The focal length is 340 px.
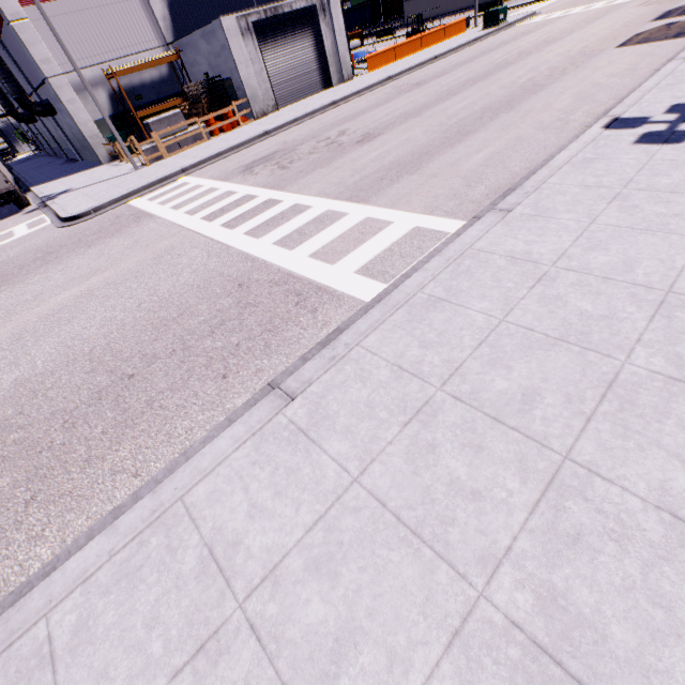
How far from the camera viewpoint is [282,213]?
940cm

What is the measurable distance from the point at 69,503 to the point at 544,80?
18.4 metres

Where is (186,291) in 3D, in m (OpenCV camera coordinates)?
(-3.34, -1.09, 7.36)

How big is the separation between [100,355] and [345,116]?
16.6m

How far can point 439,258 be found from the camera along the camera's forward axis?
17.9ft

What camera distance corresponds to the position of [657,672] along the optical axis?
6.36 ft

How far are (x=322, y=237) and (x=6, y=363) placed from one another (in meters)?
6.99

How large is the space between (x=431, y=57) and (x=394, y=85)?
6067mm

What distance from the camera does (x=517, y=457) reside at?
2.97m

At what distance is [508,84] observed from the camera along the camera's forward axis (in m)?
14.0

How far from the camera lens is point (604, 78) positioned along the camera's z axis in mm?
11375

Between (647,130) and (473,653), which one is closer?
(473,653)

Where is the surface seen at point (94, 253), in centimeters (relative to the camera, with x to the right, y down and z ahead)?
(-782, -282, 1080)

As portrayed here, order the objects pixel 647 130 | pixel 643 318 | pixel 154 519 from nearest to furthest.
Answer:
pixel 154 519
pixel 643 318
pixel 647 130

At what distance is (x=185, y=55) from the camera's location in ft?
75.9

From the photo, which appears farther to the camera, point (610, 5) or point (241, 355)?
point (610, 5)

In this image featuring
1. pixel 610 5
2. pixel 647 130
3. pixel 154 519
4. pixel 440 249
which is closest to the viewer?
pixel 154 519

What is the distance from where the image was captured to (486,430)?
3.21 m

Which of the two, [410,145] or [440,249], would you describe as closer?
[440,249]

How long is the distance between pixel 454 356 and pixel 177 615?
3506 mm

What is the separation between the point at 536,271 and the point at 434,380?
7.71 feet

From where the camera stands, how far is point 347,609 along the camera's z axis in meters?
2.48

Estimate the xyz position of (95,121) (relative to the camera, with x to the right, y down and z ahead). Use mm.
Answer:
(-16432, -14721, 22812)
